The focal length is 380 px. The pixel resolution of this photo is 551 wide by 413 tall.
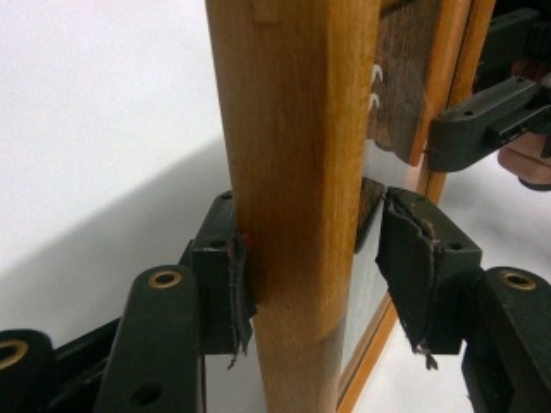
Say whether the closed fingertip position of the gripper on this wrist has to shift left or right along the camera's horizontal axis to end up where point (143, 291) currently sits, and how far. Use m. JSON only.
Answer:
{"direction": "left", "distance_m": 0.037}

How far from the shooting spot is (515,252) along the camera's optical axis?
0.27m

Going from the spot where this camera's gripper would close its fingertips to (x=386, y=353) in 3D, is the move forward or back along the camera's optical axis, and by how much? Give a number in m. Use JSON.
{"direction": "forward", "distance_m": 0.079}

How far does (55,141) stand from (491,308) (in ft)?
0.73

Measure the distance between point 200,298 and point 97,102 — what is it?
0.21 metres

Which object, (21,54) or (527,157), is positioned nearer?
(527,157)

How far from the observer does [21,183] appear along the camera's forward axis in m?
0.19

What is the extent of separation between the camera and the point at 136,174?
0.699ft

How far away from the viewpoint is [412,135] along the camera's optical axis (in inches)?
4.25

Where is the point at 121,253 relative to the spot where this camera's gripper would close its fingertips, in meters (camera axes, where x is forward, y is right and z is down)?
(0.072, -0.087, 0.021)

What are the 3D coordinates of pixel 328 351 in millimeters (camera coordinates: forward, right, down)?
(85, 12, 33)

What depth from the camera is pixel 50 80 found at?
0.779 ft

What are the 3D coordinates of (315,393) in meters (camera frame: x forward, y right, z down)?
(0.091, 0.010, 0.046)

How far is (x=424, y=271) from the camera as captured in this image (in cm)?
7.6

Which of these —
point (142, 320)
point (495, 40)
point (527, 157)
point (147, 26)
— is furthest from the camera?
point (147, 26)

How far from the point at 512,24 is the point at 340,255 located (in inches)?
6.51

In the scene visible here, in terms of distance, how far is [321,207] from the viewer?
62 millimetres

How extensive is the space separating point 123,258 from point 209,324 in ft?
0.39

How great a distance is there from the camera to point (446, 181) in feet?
0.96

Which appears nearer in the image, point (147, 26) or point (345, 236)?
point (345, 236)

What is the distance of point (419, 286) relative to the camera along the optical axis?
78mm

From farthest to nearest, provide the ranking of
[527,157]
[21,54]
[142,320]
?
1. [21,54]
2. [527,157]
3. [142,320]

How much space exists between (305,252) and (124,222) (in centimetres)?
14.9

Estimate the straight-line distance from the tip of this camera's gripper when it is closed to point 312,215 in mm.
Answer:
48

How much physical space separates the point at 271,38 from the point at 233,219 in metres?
0.04

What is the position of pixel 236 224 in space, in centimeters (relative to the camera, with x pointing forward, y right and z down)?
(8.4, -0.9, 0.4)

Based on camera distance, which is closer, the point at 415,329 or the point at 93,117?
the point at 415,329
